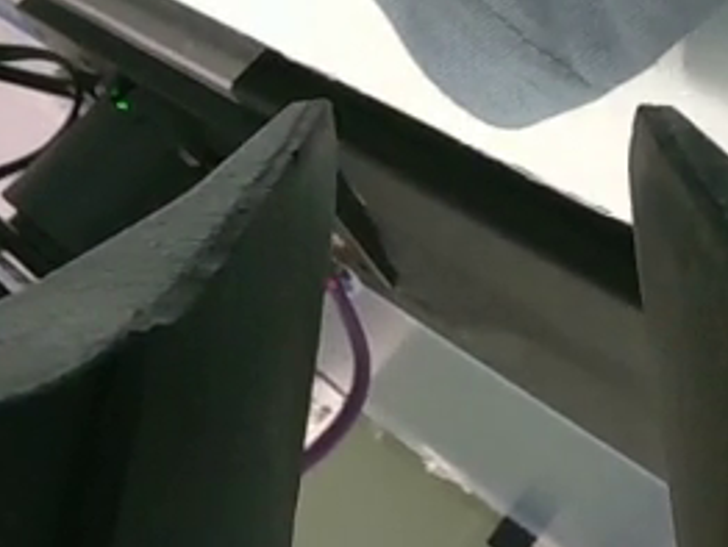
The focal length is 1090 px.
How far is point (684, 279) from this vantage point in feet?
0.381

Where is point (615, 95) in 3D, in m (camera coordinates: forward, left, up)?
(0.180, -0.044, 0.032)

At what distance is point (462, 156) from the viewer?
0.273m

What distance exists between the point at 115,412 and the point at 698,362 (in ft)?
0.208

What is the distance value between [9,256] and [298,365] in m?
0.350

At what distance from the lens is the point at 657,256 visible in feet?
0.423

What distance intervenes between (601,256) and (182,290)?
0.167 metres

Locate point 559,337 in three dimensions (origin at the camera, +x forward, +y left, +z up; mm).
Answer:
(298, -56, -17)

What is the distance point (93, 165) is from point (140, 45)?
0.073 m

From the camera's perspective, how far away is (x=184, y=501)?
9.2cm

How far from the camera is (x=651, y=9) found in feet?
0.483

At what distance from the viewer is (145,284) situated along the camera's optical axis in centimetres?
9.5

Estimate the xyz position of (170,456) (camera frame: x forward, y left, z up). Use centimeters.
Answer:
(8.7, 1.5, -1.4)

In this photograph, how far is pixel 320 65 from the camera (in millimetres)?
279

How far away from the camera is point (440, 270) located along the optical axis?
333 mm

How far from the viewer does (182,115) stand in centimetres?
42.5
